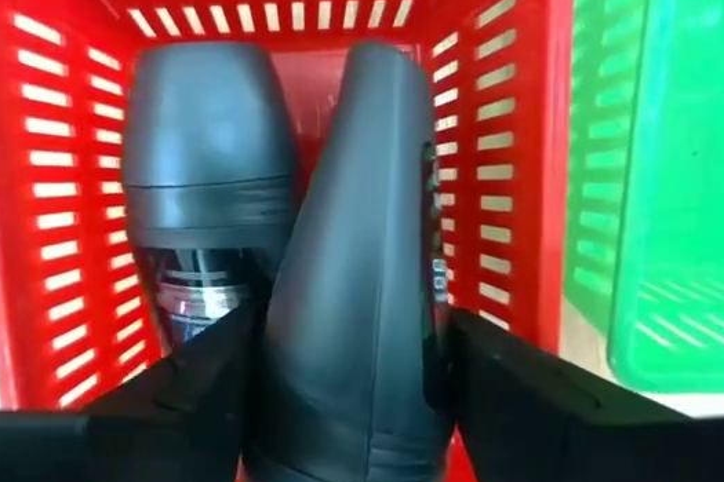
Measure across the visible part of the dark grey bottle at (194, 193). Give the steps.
True size ≈ 3.7 cm
Edges: (126, 199), (292, 185)
Apparent size = √((292 − 126)² + (199 − 185)²) = 167 px
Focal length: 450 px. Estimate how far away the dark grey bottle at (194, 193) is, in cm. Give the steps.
Distance from the camera = focal length × true size / apparent size = 450 × 3.7 / 167 = 10.0 cm
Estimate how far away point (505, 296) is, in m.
0.105
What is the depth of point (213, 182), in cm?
9.4
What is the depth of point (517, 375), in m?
0.070
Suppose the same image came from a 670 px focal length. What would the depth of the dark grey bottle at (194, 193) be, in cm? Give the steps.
Distance from the camera = focal length × true size / apparent size = 670 × 3.7 / 167 = 14.8 cm
